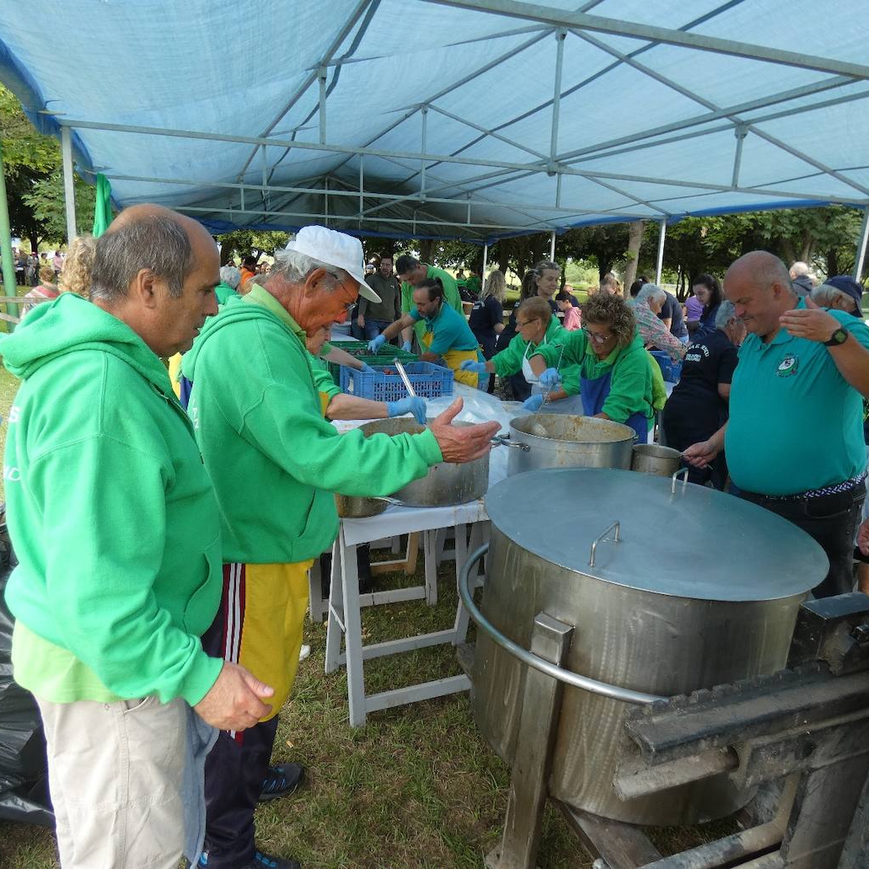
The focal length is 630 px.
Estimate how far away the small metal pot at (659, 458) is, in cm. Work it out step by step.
Opposite edges: (632, 455), (681, 465)
Actual size ~ 20.6 cm
Size in the image = sqrt((681 - 632)**2 + (465 - 455)**2) = 50 px
Depth = focal length * actual size / size in the image = 630 * 20.6 / 50 = 259.6 cm
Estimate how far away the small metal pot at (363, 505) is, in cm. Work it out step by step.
Opposite edges: (336, 503), (391, 503)
Actual size ~ 20.9 cm
Size in the image = 391 - 336 = 55 px
Depth = focal length * actual size / size in the image = 630 * 20.9 / 55 = 239.4 cm
